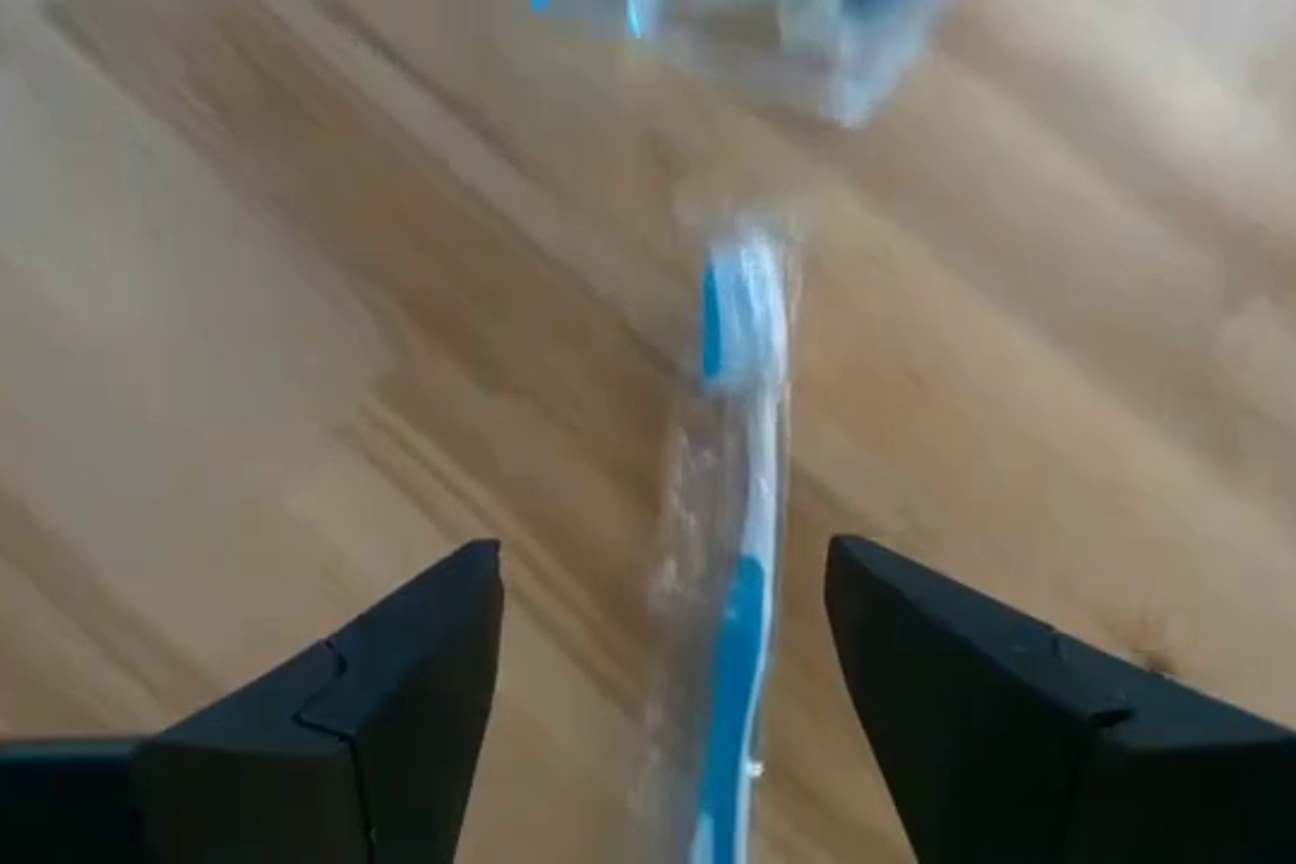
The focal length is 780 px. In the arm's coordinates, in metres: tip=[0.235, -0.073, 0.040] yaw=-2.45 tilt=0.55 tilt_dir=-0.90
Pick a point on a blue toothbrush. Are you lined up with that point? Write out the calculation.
Blue toothbrush: pixel (733, 627)
Where the gripper would land: (652, 569)
Error right in the image ≈ 0.017 m
Error up in the image ≈ -0.011 m
Image right, in the arm's axes = (cos(yaw), sin(yaw)) = (cos(-2.45), sin(-2.45)) = (-0.770, -0.638)
Image up, in the arm's axes = (-sin(yaw), cos(yaw)) = (0.638, -0.770)
Move = error right × image right + error up × image up = 0.017 × (-0.770, -0.638) + (-0.011) × (0.638, -0.770) = (-0.020, -0.002) m
Goal = tip + move = (0.235, -0.073) + (-0.020, -0.002) = (0.215, -0.075) m
Length of the move = √((-0.020)² + (-0.002)²) = 0.02010 m
Lined up (within 0.02 m)? 0.02010 ≥ 0.02, so no
